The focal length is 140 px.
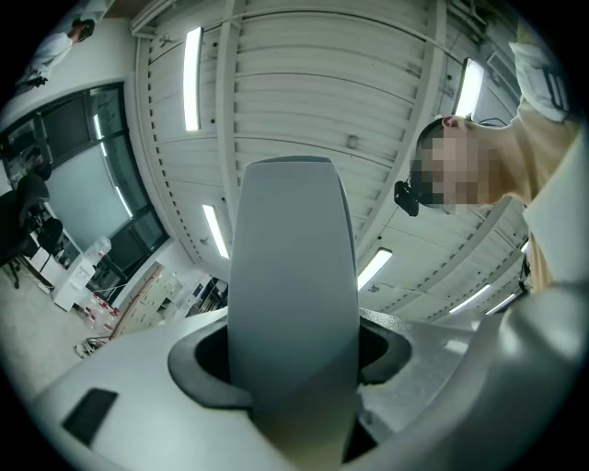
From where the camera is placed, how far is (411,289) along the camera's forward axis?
2.624m

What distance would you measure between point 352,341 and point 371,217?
6.388 feet

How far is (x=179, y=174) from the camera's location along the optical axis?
2123 mm

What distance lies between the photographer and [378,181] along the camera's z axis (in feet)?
4.898

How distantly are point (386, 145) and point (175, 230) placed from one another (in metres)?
4.647

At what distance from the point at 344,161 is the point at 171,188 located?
347.3 cm

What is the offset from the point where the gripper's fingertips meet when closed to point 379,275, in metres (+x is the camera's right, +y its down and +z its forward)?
(1.699, 0.750, 2.450)

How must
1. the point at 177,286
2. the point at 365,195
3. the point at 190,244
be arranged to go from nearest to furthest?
the point at 365,195 < the point at 177,286 < the point at 190,244

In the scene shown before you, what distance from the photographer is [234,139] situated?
153.0 cm

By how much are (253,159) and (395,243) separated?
8.113 ft

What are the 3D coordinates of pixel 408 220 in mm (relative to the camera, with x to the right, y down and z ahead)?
(1605, -231, 1686)

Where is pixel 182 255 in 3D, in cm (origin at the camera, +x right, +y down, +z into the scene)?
(-336.3, 56.2, 345.9)

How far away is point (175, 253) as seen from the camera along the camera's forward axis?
317.8cm

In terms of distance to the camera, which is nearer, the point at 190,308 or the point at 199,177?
the point at 199,177

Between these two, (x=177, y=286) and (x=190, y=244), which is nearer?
(x=177, y=286)

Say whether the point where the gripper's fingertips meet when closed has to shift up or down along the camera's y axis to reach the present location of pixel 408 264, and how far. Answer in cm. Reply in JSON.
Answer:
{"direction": "down", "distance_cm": 47.6}

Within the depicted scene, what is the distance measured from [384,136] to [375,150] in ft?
0.601

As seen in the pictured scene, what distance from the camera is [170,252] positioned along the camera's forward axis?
3018 millimetres

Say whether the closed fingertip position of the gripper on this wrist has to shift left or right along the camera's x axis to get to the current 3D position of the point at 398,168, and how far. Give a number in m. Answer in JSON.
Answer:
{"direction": "right", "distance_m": 1.093}

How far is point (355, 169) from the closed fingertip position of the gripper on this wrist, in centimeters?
175.5

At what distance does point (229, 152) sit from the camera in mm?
1553

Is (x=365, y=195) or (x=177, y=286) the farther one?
(x=177, y=286)

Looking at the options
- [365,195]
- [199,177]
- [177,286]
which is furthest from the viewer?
[177,286]

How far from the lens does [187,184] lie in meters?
2.233

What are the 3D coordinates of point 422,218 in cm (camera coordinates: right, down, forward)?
(182.0, -25.8, 159.6)

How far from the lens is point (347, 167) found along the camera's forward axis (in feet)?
4.907

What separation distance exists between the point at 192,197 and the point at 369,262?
345.1 centimetres
